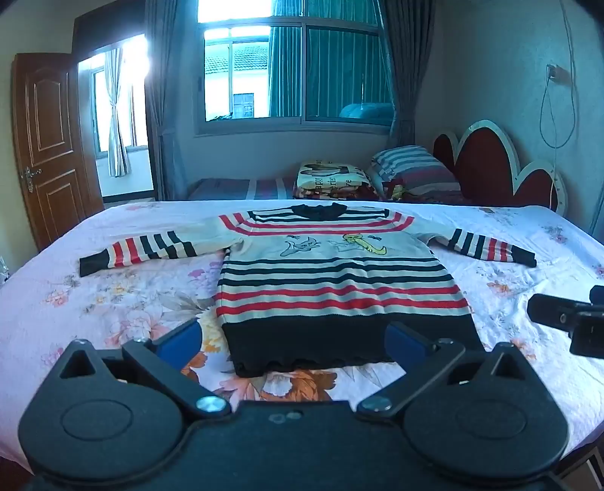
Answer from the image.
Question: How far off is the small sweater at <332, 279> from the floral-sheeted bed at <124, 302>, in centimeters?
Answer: Somewhere around 38.1 centimeters.

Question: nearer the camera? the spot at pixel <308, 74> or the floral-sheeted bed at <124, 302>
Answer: The floral-sheeted bed at <124, 302> is in front.

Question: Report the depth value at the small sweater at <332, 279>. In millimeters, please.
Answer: I'd say 506 millimeters.

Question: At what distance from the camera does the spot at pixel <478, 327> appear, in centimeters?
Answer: 38.7 centimeters, roughly.

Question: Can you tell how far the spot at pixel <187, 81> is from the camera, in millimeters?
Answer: I'd say 1748 millimeters.

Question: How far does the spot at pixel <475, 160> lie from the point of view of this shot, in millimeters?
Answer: The spot at pixel <475, 160> sits about 1593 millimeters away.

